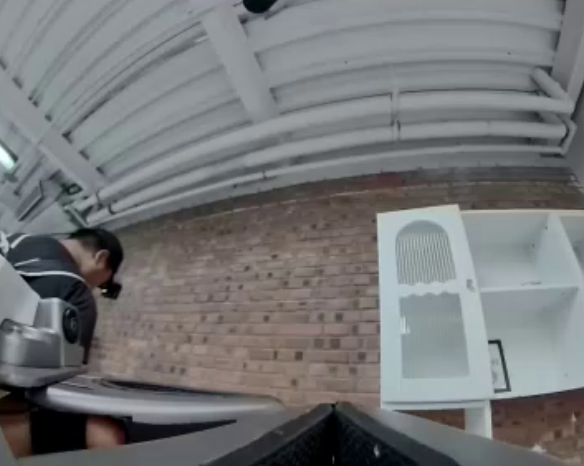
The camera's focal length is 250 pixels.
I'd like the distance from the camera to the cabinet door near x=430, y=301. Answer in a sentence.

From the viewpoint of this photo, the cabinet door near x=430, y=301 is 64.0 centimetres away.

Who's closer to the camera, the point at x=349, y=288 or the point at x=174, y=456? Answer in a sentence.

Comparing the point at x=349, y=288 and the point at x=174, y=456, the smaller distance from the camera belongs to the point at x=174, y=456.

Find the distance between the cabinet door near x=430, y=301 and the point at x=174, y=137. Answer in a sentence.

The cabinet door near x=430, y=301 and the point at x=174, y=137 sit about 210.7 centimetres from each other.

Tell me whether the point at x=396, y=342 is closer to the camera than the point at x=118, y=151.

Yes.

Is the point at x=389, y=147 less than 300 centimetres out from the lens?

Yes.

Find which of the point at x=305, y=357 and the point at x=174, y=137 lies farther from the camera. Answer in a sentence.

Comparing how far the point at x=305, y=357 and the point at x=174, y=137 are from the camera, the farther is the point at x=174, y=137.

